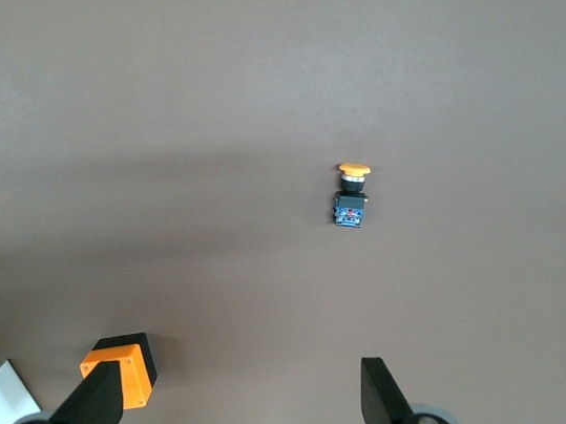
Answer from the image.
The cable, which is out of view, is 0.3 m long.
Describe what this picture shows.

A small push-button switch with a yellow cap lies on a plain grey surface, with dark gripper fingers and an orange and black block at the bottom edge.

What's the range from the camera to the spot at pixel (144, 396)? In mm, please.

It's 529 millimetres away.

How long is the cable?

The cable is 0.3 m long.

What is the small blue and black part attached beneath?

It is attached beneath a round yellow cap.

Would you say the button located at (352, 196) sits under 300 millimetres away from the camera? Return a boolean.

false

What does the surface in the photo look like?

It is a plain, smooth grey surface with soft shadows on it.

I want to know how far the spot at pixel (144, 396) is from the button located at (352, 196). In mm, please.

Looks like 380 millimetres.

